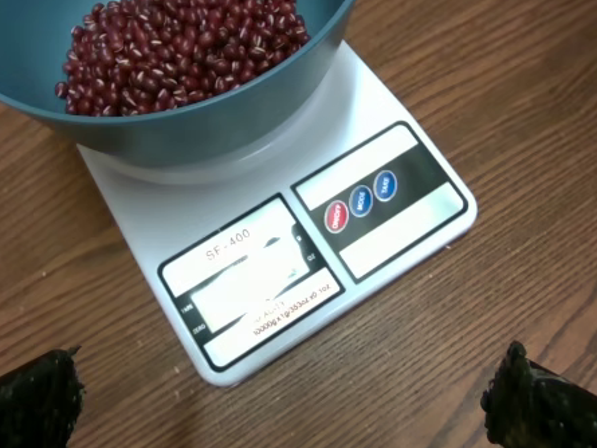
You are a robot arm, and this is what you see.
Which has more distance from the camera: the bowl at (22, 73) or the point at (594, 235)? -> The point at (594, 235) sits farther back.
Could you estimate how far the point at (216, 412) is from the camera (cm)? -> 19.5 cm or so.
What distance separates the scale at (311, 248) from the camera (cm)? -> It's about 20.3 cm away.
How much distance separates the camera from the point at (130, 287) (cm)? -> I'd estimate 21.7 cm.
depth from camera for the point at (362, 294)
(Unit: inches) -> Maybe 7.8 in.
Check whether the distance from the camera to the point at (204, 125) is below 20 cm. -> yes
